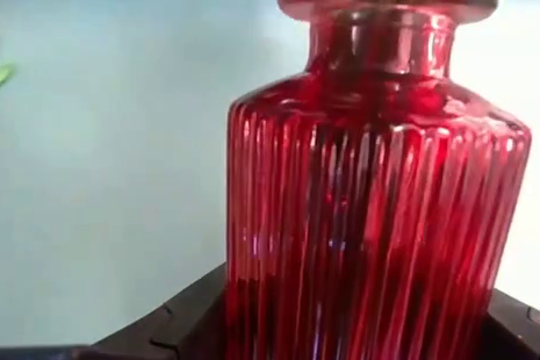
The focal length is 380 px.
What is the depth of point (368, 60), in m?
0.066
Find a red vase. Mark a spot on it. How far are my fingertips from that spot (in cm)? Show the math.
Where the fingertips would meet: pixel (334, 273), depth ~ 10.9 cm
Red vase: pixel (378, 156), depth ~ 5.6 cm
Ahead = object depth - fingertip depth = 5.6 - 10.9 = -5.3 cm
Right of the fingertips ~ 0.1 cm
Down from the fingertips ~ -2.7 cm
Distance = sqrt(ahead**2 + right**2 + down**2) = sqrt((-5.3)**2 + 0.1**2 + (-2.7)**2) = 5.9 cm
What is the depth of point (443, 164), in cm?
5.8
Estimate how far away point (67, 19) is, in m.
0.274
